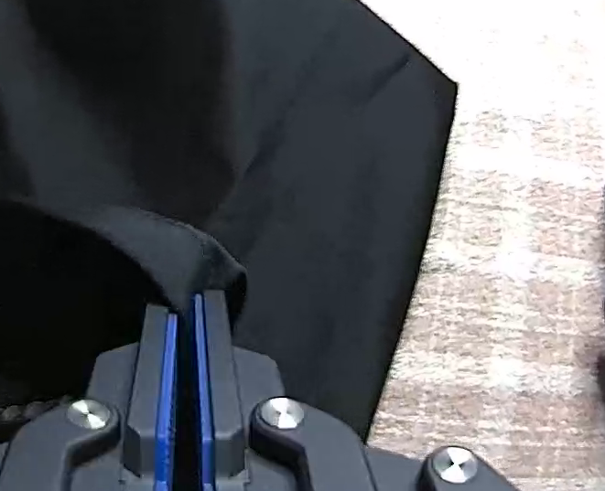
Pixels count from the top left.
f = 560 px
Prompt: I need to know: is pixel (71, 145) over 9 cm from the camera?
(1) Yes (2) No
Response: 1

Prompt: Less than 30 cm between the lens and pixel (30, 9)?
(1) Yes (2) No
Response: 1

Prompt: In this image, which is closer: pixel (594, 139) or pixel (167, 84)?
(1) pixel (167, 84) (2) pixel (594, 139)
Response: 1

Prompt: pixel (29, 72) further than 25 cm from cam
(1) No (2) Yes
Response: 1

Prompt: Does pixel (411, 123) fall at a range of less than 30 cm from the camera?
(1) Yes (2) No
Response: 1

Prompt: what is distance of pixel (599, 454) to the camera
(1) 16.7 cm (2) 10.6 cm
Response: 1

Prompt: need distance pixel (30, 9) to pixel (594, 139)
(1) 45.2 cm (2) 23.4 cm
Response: 2

